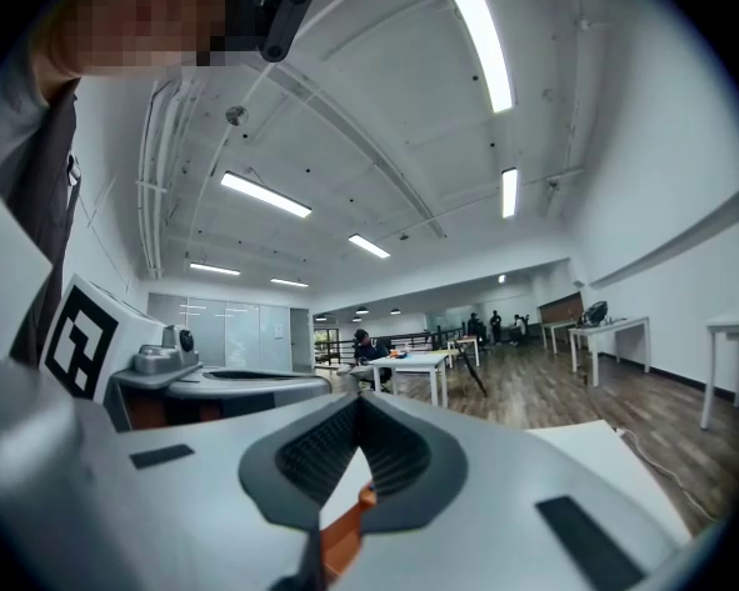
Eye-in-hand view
the surface at <368, 173> camera range = 2.69 m
measured distance the surface at <492, 345> to the surface at <365, 145> = 6.18 m
depth gap the surface at <453, 205> vs the surface at <365, 145> = 1.34 m
